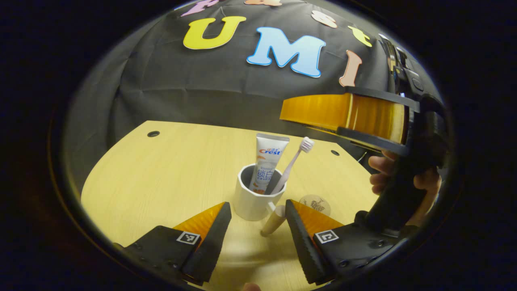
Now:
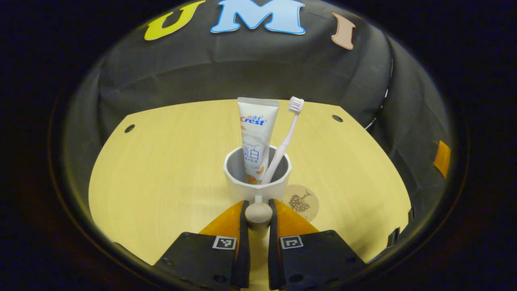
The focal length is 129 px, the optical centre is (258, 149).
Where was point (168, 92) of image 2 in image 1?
[195, 110]
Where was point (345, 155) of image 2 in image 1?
[343, 178]
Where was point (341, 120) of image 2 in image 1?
[338, 154]
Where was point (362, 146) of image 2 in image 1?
[355, 173]
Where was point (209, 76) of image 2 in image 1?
[237, 105]
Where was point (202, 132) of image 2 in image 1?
[234, 152]
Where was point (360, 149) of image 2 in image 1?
[353, 175]
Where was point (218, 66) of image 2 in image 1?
[247, 98]
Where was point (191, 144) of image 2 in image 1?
[226, 160]
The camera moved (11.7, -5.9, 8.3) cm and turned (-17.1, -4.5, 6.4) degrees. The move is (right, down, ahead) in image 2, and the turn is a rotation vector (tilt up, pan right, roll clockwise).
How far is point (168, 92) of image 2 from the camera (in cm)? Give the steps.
Same point in image 1: (195, 110)
Lens distortion: too large to triangulate
Depth by eye ≈ 47.0 cm
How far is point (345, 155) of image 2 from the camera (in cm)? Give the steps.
Same point in image 1: (343, 178)
Lens distortion: too large to triangulate
Depth by eye ≈ 35.1 cm
